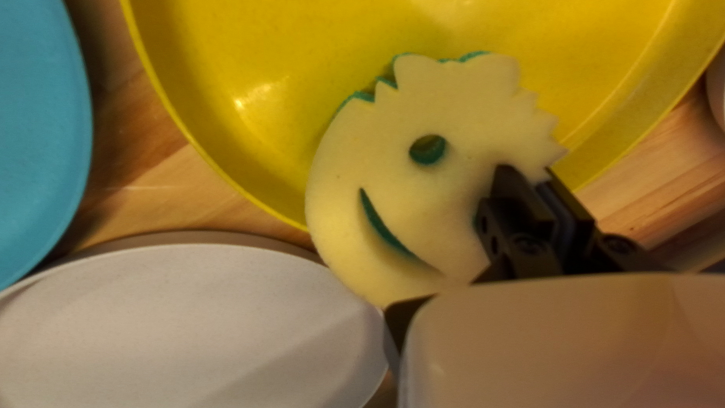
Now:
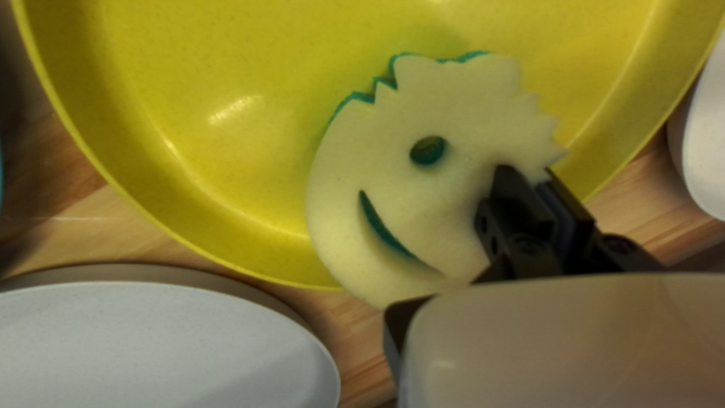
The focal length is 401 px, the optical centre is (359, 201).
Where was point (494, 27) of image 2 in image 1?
out of view
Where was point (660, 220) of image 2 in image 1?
[695, 171]
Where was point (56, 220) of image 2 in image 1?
[127, 190]
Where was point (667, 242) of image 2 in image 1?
[701, 194]
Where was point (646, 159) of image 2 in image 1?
[684, 108]
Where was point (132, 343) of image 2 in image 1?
[194, 313]
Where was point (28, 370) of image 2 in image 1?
[98, 342]
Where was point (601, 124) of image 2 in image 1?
[644, 72]
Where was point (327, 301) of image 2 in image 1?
hidden
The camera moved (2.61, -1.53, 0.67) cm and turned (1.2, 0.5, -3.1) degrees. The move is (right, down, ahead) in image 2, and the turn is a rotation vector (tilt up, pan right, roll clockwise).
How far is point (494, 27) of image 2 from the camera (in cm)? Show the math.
Match in image 1: out of view, so can't triangulate
Depth ≈ 16.4 cm
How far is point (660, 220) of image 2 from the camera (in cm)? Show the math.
Match in image 1: (695, 171)
Lens distortion: small
With the camera's turn undone = (695, 171) rotated by (-1.2, -0.5, 3.1) degrees = (690, 198)
Shift in x = 690 - 660 = 30 px
Pixels from centre = 690 - 359 = 331 px
Depth = (focal length × move right - pixels from centre × move ahead) / shift = (401 × 2.61 - 331 × 0.67) / 30 = (1046.61 - 221.77) / 30 = 824.84 / 30 = 27.5 cm
